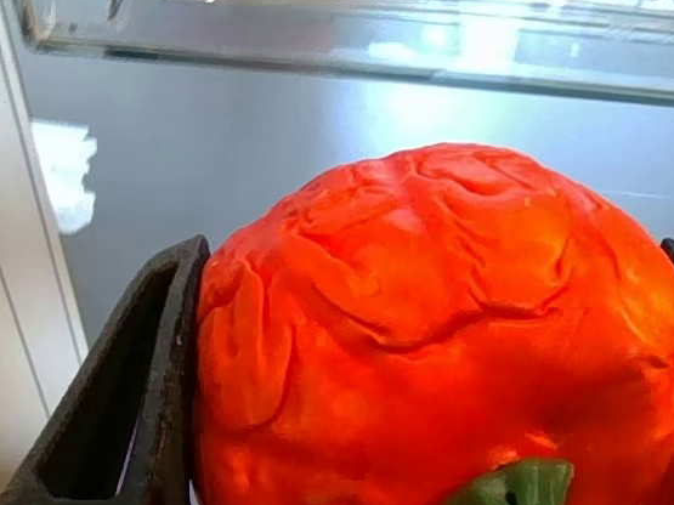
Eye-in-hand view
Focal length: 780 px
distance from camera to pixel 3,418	89.5 centimetres
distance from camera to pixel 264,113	50.5 centimetres
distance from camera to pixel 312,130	51.2 centimetres
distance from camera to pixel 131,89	49.6 centimetres
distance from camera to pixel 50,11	29.0 centimetres
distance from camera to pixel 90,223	57.6 centimetres
